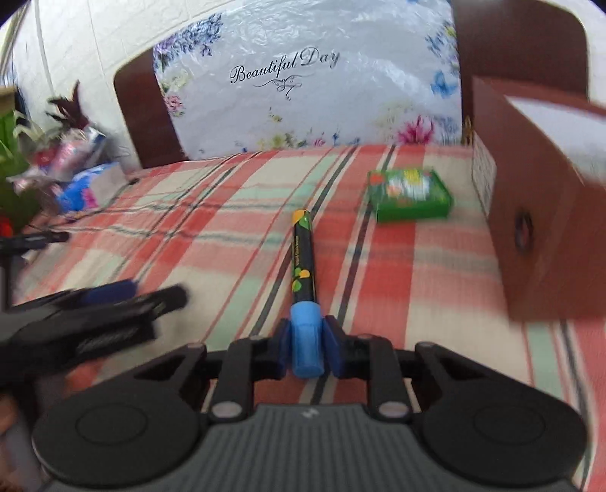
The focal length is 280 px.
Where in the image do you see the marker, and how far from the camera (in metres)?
(304,265), 0.175 metres

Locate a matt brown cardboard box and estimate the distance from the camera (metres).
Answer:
(538, 212), 0.101 metres

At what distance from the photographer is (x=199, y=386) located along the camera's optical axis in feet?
0.246

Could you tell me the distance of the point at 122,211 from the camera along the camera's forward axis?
0.360 m

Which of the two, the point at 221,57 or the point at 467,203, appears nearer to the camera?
the point at 467,203

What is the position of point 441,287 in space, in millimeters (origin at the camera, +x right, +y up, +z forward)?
(82, -16, 162)

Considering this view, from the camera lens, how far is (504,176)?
0.482 feet

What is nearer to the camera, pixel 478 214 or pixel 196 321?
pixel 196 321

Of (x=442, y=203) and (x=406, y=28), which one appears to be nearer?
(x=442, y=203)

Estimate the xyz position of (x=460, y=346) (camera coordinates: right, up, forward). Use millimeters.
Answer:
(81, -45, 132)

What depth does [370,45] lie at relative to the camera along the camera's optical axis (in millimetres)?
267

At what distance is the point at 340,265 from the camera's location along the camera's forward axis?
0.629 ft

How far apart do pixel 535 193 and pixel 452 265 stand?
3.17 inches

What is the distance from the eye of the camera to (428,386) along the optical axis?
71 mm

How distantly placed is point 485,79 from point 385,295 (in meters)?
0.206

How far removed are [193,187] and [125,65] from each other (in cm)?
36.7

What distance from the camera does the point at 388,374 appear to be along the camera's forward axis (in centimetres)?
7.2

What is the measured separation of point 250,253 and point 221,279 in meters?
0.032

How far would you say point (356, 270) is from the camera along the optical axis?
7.31 inches
